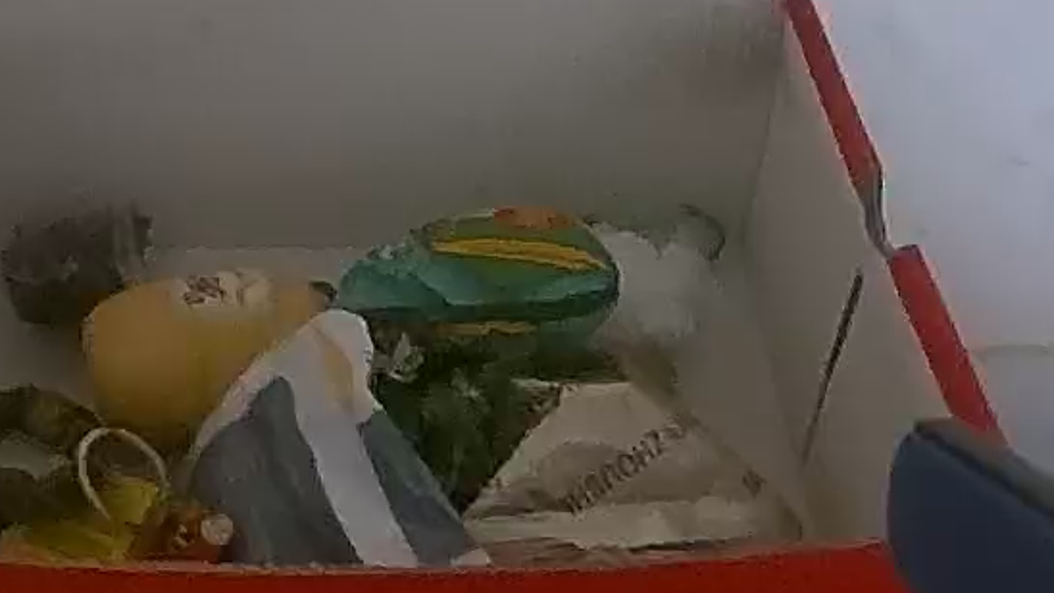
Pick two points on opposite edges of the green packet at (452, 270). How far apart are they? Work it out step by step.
Physical size ≈ 8.1 cm
Edge pixels: (343, 269), (620, 273)
Size in pixels = √((620 - 343)² + (273 - 269)²) = 277 px
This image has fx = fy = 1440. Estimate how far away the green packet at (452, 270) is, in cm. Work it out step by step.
Depth = focal length × physical size / size in pixels = 1440 × 8.1 / 277 = 42.1 cm
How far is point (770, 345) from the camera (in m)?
0.451
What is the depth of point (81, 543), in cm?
34.8
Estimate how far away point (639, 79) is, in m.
0.457
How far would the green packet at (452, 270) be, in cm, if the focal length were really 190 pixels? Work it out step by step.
Depth = focal length × physical size / size in pixels = 190 × 8.1 / 277 = 5.6 cm
